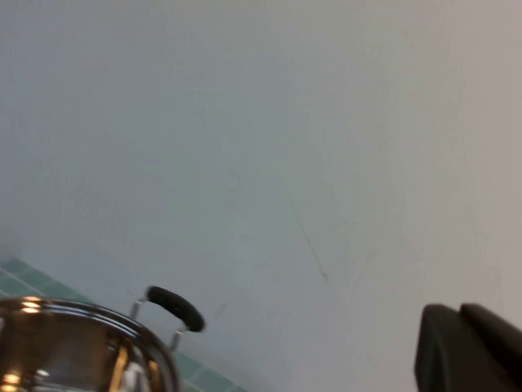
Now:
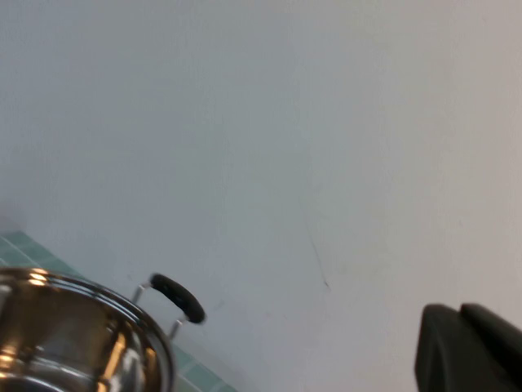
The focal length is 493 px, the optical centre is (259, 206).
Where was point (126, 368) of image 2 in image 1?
[131, 382]
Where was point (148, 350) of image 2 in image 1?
[150, 363]
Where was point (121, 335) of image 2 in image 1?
[122, 351]
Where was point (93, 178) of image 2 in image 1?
[82, 197]
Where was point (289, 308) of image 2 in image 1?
[290, 302]
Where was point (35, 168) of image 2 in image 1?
[24, 194]
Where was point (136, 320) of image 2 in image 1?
[136, 335]
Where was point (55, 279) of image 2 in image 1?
[49, 305]
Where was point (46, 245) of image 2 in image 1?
[43, 269]
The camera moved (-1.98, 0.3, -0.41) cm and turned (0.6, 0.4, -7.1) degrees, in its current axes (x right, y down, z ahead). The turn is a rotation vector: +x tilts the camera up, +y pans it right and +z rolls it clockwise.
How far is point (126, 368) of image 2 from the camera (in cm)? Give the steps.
In image 1: (131, 382)
Lens distortion: small
Without the rotation = (131, 382) rotated by (-0.6, -0.4, 7.1) degrees = (106, 371)
Shift in x = 106 - 126 = -20 px
Pixels from centre = 106 - 259 = -153 px
Depth = (focal length · move right - pixels from centre · move ahead) / shift = (493 · (-1.98) - (-153) · (-0.41)) / (-20) = (-976.14 - 62.73) / (-20) = -1038.87 / (-20) = 51.9 cm
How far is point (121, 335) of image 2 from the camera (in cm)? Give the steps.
In image 1: (122, 351)
Lens distortion: small
Without the rotation = (122, 351) rotated by (-0.6, -0.4, 7.1) degrees = (101, 339)
Shift in x = 101 - 121 = -20 px
Pixels from centre = 101 - 259 = -158 px
Depth = (focal length · move right - pixels from centre · move ahead) / shift = (493 · (-1.98) - (-158) · (-0.41)) / (-20) = (-976.14 - 64.78) / (-20) = -1040.92 / (-20) = 52.0 cm
